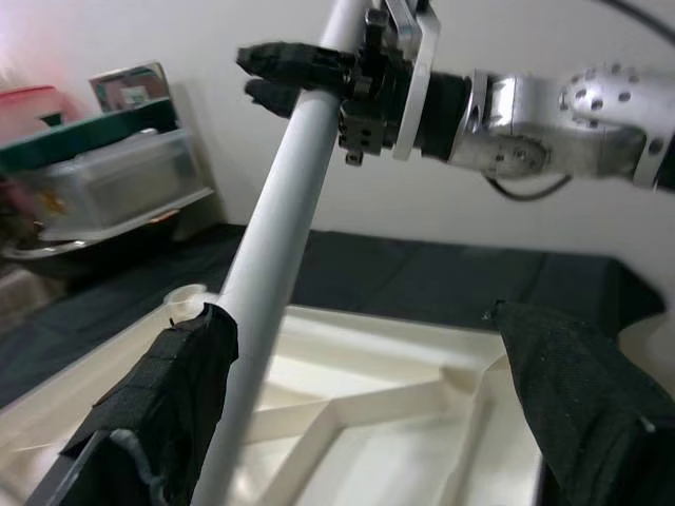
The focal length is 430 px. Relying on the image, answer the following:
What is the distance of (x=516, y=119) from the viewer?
0.252m

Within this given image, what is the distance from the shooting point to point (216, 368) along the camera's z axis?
0.301ft

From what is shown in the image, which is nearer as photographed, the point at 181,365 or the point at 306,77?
the point at 181,365

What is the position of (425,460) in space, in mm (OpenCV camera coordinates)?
(68, 166, 342)

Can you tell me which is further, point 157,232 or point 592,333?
point 157,232

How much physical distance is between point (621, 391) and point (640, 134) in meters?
0.232

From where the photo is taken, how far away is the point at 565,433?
0.075 meters

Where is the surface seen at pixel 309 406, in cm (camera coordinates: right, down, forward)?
(-2.9, 14.2, 39.4)

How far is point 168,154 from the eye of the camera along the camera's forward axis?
0.882 meters

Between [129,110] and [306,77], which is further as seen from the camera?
[129,110]

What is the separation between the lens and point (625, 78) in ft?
0.786

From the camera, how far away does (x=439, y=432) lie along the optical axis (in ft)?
1.182

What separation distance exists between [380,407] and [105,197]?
0.688 metres

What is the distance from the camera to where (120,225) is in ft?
2.726

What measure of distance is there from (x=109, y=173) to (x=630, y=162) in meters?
0.830

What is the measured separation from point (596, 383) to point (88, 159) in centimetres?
90.2

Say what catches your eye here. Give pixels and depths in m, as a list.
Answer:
- leg (276, 227): 0.222 m

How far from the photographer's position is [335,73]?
26.0 centimetres
